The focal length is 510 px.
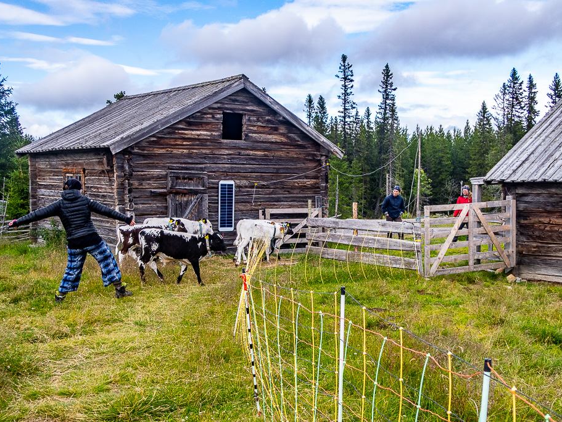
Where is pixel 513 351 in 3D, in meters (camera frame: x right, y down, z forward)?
(3.22, 1.94, 7.00)

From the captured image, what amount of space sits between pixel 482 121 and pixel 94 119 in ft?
209

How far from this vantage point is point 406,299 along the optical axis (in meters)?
9.70

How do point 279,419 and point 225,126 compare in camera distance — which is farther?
point 225,126

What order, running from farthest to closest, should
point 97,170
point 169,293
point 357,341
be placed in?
point 97,170 → point 169,293 → point 357,341

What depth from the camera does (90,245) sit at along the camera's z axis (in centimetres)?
983

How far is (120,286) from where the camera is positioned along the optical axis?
33.2ft

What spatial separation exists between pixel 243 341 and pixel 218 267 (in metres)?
7.11

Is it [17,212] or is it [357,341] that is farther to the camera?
[17,212]

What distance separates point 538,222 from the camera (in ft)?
40.8

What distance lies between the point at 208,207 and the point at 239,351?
9.62m

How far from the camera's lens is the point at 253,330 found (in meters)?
7.62

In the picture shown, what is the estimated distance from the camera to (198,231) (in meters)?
14.1

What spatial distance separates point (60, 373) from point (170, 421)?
2077mm

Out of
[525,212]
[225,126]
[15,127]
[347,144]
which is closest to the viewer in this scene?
[525,212]

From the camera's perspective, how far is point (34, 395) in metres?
5.71

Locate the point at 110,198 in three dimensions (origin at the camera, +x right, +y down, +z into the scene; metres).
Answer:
(-5.17, -0.37, 15.36)

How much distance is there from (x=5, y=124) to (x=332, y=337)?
47.3 m

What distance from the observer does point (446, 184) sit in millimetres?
71015

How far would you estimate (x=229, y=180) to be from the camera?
16.5 m

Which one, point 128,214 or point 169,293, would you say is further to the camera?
point 128,214

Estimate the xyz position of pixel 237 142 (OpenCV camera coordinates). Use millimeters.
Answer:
(-1443, -2255, 16671)

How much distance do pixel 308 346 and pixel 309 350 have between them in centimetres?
12
